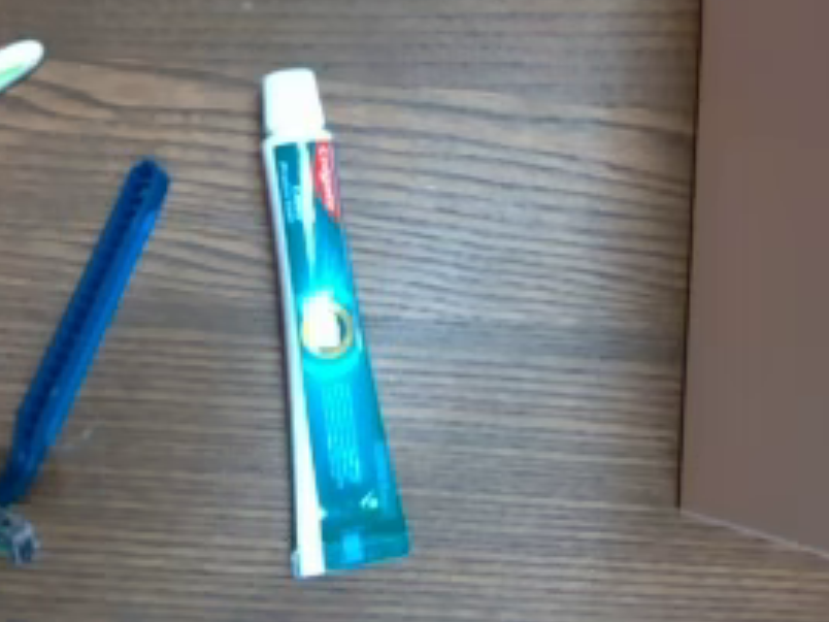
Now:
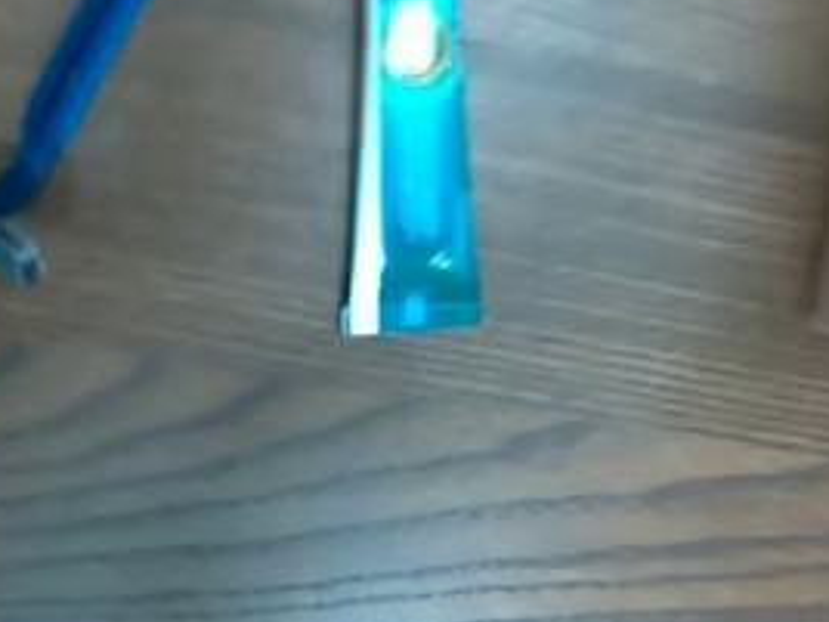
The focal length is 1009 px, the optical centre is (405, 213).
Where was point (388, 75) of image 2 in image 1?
[306, 354]
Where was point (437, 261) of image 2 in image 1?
[366, 502]
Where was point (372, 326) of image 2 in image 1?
[319, 567]
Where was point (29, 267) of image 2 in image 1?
[25, 546]
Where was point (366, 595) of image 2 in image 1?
out of view
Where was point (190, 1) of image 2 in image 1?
[145, 314]
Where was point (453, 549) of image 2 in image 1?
out of view
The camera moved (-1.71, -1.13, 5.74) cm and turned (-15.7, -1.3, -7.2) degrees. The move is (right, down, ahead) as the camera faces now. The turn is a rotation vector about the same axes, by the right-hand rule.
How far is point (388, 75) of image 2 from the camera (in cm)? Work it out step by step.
Same point in image 1: (306, 354)
Lens distortion: small
With the camera's turn undone = (306, 354) rotated by (15.7, 1.3, 7.2) degrees = (330, 64)
Parallax in x = 330 - 388 = -58 px
Pixels from centre = 330 - 405 = -75 px
Depth = (focal length * move right - pixels from centre * move ahead) / parallax = (1009 * (-1.71) - (-75) * 5.74) / (-58) = (-1725.39 - (-430.5)) / (-58) = -1294.89 / (-58) = 22.3 cm
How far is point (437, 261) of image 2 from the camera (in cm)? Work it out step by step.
Same point in image 1: (366, 502)
Lens distortion: small
With the camera's turn undone = (366, 502) rotated by (15.7, 1.3, 7.2) degrees = (373, 213)
Parallax in x = 373 - 437 = -64 px
Pixels from centre = 373 - 405 = -32 px
Depth = (focal length * move right - pixels from centre * move ahead) / parallax = (1009 * (-1.71) - (-32) * 5.74) / (-64) = (-1725.39 - (-183.68)) / (-64) = -1541.71 / (-64) = 24.1 cm
